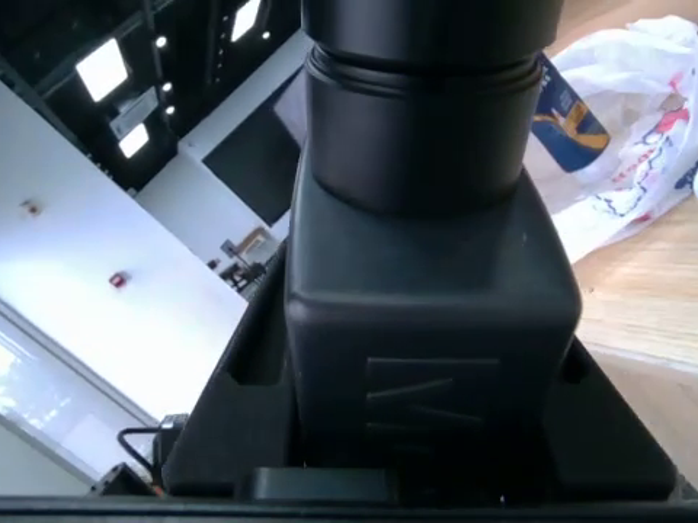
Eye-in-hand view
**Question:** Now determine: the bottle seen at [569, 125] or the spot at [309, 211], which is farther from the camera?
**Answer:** the bottle seen at [569, 125]

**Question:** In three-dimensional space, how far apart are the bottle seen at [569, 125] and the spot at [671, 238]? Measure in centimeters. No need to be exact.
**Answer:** 17 centimeters

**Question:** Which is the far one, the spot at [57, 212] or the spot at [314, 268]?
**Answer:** the spot at [57, 212]

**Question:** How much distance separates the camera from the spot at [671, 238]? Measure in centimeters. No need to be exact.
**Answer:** 36 centimeters

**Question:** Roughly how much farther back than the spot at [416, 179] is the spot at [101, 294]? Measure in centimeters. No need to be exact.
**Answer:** 337 centimeters

